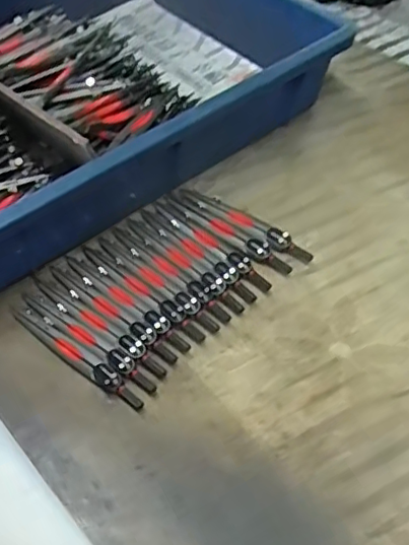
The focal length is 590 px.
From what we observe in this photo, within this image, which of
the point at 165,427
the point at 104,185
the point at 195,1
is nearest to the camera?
the point at 165,427

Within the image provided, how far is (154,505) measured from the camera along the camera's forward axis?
348 millimetres

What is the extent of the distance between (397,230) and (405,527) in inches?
10.23

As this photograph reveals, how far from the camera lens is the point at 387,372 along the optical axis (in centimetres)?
43.4

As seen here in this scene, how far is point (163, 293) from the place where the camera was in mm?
454

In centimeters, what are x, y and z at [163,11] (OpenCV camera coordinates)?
(-4.9, -28.0, 72.2)

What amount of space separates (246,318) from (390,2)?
0.488 metres

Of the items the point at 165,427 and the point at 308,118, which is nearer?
the point at 165,427

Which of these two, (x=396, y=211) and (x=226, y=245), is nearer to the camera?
(x=226, y=245)

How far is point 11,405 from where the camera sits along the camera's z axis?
38.3 centimetres

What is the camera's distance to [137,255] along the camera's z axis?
48.1 centimetres

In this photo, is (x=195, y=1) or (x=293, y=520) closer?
(x=293, y=520)

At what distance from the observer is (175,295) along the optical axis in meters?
0.450

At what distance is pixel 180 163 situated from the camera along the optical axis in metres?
0.518

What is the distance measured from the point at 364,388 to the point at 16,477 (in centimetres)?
24.7

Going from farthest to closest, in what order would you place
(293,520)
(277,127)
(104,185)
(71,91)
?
(277,127), (71,91), (104,185), (293,520)

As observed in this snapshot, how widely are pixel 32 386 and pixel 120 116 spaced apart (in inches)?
9.81

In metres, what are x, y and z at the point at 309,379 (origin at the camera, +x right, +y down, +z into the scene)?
(0.074, 0.077, 0.423)

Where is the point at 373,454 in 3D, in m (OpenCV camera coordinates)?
(0.112, 0.121, 0.388)

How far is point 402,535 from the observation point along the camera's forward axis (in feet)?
1.153

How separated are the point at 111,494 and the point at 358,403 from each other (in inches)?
7.22

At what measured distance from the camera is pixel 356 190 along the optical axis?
0.564m

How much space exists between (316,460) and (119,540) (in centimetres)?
13.9
